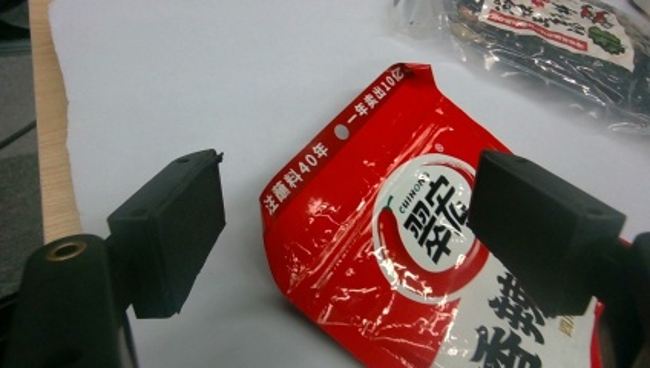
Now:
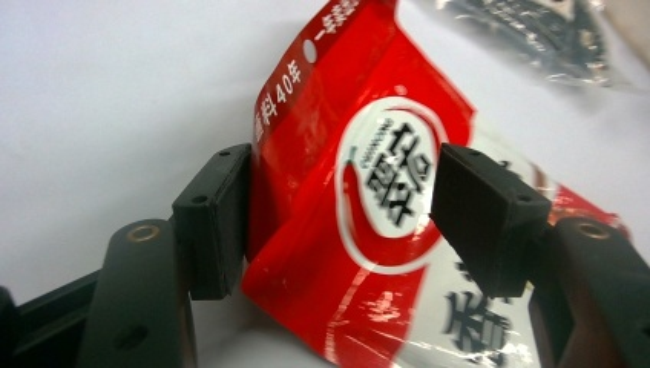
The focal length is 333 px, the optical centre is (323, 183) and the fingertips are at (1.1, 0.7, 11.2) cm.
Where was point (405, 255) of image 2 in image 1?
[441, 288]
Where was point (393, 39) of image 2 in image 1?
[433, 104]
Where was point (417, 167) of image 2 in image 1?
[455, 212]
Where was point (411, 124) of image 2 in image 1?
[448, 177]
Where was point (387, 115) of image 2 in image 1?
[424, 170]
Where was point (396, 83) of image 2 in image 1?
[434, 142]
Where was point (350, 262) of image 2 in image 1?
[387, 288]
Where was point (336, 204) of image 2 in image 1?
[372, 239]
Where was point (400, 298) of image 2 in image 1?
[434, 325]
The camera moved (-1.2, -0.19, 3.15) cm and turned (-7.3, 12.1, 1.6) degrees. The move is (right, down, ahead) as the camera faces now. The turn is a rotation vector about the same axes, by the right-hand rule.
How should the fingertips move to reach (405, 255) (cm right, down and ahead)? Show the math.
In image 1: (441, 288)
Lens distortion: small
Without the rotation = (441, 288) rotated by (7.3, -12.1, -1.6) degrees = (366, 237)
Shift in x = 366 − 405 = -39 px
Pixels from centre = 366 − 323 = 43 px
Depth = (focal length × move right − pixels from centre × move ahead) / shift = (333 × (-1.2) − 43 × 3.15) / (-39) = (-399.6 − 135.45) / (-39) = -535.05 / (-39) = 13.7 cm
Right of the camera = (x − centre x) × depth / focal length = (405 − 323) × 13.7 / 333 = 3.4 cm
Down from the camera = (y − centre y) × depth / focal length = (255 − 183) × 13.7 / 333 = 3.0 cm
Offset = (right, down, depth) − fingertips = (3.4, 3.0, 13.7) − (1.1, 0.7, 11.2) = (2.3, 2.3, 2.5) cm
Between the fingers? no
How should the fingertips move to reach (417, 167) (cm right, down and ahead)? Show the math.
In image 1: (455, 212)
Lens distortion: small
Without the rotation = (455, 212) rotated by (7.3, -12.1, -1.6) degrees = (379, 166)
Shift in x = 379 − 417 = -38 px
Pixels from centre = 379 − 323 = 56 px
Depth = (focal length × move right − pixels from centre × move ahead) / shift = (333 × (-1.2) − 56 × 3.15) / (-38) = (-399.6 − 176.4) / (-38) = -576 / (-38) = 15.2 cm
Right of the camera = (x − centre x) × depth / focal length = (417 − 323) × 15.2 / 333 = 4.3 cm
Down from the camera = (y − centre y) × depth / focal length = (167 − 183) × 15.2 / 333 = -0.7 cm
Offset = (right, down, depth) − fingertips = (4.3, -0.7, 15.2) − (1.1, 0.7, 11.2) = (3.2, -1.4, 4.0) cm
Between the fingers? no
